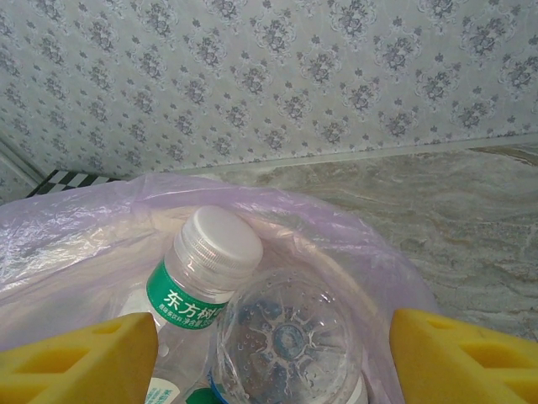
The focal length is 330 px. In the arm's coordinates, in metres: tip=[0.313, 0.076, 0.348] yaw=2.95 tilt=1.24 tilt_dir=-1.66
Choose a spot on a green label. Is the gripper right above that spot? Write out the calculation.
Green label: pixel (181, 310)
Where the gripper would land: below the image
Offset right in the image ≈ -0.054 m
Offset up in the image ≈ 0.030 m
Image right, in the arm's axes = (cos(yaw), sin(yaw)) = (cos(2.95), sin(2.95)) = (-0.982, 0.190)
Image up, in the arm's axes = (-sin(yaw), cos(yaw)) = (-0.190, -0.982)
Move = offset right × image right + offset up × image up = -0.054 × (-0.982, 0.190) + 0.030 × (-0.190, -0.982) = (0.047, -0.040) m
Target = tip + move = (0.313, 0.076) + (0.047, -0.040) = (0.360, 0.036) m
Length of the move = √(0.047² + (-0.040)²) = 0.062 m
Lined up (within 0.02 m)? 0.062 ≥ 0.02, so no
